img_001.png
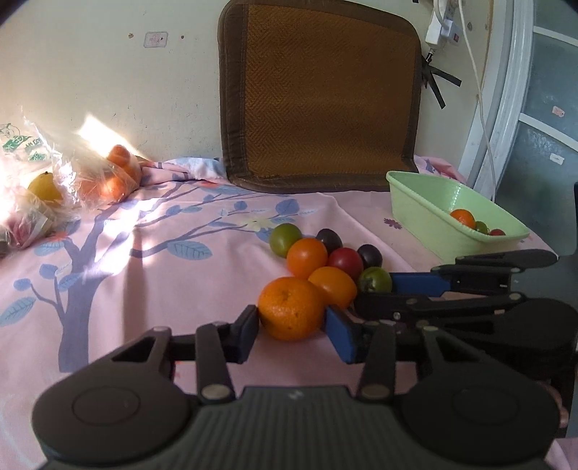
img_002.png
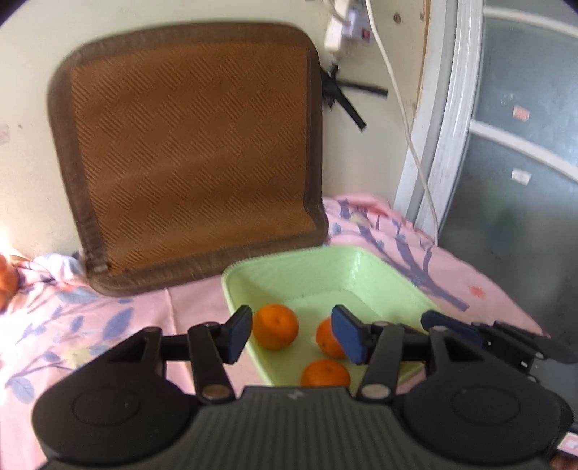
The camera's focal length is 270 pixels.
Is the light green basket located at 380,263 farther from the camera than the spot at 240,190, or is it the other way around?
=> the spot at 240,190
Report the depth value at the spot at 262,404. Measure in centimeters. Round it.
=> 5 centimeters
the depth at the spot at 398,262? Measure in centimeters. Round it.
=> 40 centimeters
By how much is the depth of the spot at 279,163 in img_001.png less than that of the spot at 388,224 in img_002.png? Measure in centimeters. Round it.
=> 9 centimeters
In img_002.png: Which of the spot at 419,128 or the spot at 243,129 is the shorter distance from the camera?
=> the spot at 243,129
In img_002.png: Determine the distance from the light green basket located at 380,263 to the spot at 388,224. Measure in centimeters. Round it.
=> 24 centimeters
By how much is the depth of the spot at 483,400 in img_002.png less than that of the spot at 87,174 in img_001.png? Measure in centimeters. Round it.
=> 21 centimeters
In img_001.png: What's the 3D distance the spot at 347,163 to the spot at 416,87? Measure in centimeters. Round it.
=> 23 centimeters
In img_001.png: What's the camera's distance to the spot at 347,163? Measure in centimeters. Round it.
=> 46 centimeters
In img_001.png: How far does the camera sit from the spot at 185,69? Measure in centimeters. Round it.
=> 30 centimeters
